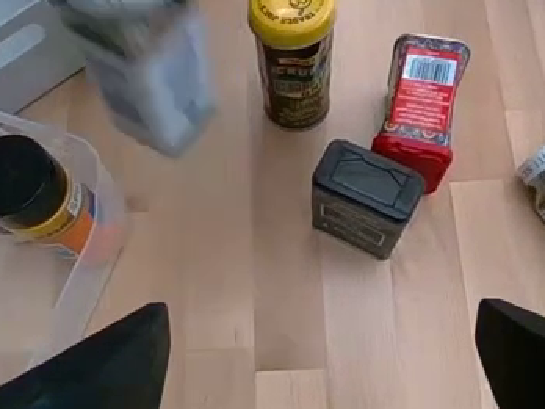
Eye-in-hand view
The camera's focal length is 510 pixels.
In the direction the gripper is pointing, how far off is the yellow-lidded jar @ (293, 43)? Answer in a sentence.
For the fingertips to be even with the yellow-lidded jar @ (293, 43), the arm must advance 0.208 m.
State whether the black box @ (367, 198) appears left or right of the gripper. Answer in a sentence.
To grasp the black box @ (367, 198), the jaws have to slide right.
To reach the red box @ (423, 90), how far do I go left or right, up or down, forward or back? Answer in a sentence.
The move that takes the tool tip to the red box @ (423, 90), in its own frame, is 0.081 m to the right, 0.032 m up and 0.223 m forward.
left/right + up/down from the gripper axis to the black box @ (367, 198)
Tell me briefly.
It's 0.041 m to the right and 0.021 m down.
